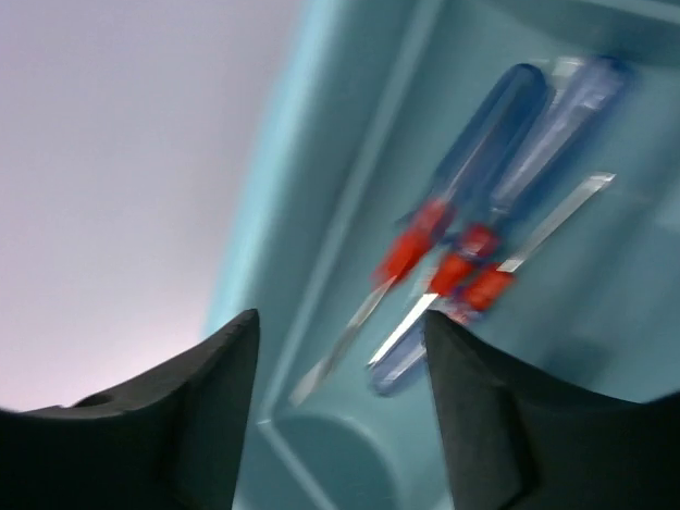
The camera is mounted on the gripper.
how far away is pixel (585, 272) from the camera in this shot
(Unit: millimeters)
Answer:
166 millimeters
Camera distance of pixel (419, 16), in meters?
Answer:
0.162 meters
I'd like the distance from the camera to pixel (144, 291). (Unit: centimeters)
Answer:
23.1 centimeters
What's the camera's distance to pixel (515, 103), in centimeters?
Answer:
17.0 centimeters
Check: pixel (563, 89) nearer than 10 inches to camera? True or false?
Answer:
true
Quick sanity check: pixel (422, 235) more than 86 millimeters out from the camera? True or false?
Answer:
true
